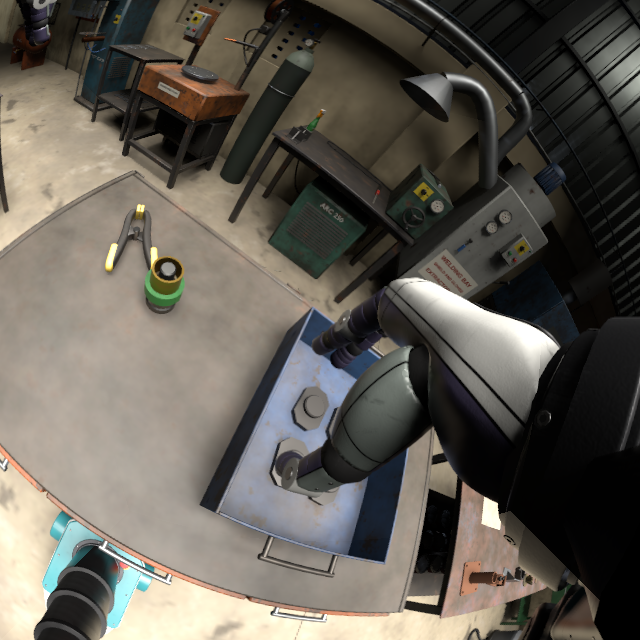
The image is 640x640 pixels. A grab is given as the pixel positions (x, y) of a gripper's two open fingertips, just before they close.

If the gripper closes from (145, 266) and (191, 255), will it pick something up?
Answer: No

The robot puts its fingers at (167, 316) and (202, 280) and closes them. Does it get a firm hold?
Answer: No

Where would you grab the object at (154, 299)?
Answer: [[141, 278], [188, 289]]

